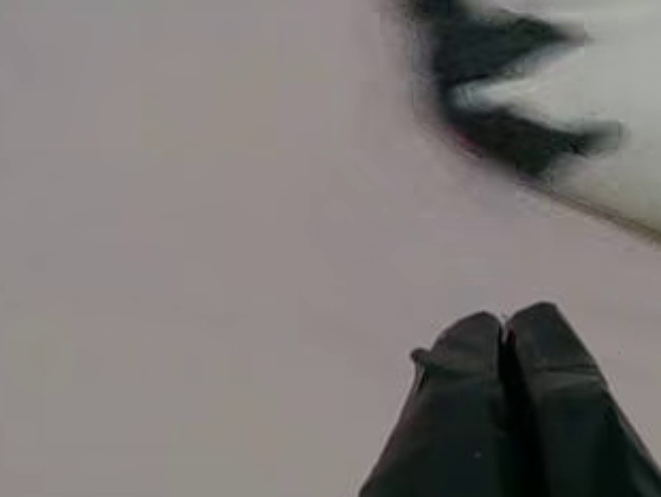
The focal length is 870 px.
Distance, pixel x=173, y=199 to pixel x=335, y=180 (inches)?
3.3 in
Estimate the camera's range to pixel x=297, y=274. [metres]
0.427 m
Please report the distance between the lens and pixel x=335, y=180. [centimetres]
45.9 cm
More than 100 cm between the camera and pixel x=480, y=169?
no
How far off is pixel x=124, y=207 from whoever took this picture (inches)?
18.2 in
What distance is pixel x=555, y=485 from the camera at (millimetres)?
68 mm
